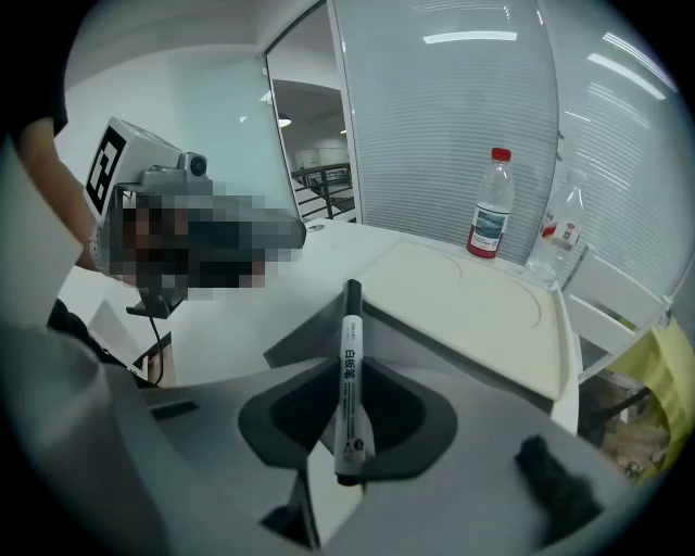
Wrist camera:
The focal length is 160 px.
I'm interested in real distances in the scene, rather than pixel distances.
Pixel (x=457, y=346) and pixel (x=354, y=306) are 9.4 cm apart.
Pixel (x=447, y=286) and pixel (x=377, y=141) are 106.7 cm apart.
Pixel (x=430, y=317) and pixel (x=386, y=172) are 105.2 cm apart.
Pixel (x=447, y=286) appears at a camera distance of 17.1 cm.
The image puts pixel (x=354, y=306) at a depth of 12.8 cm.
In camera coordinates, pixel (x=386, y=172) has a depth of 91.3 cm.
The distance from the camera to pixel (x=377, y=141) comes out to 82.6 cm.
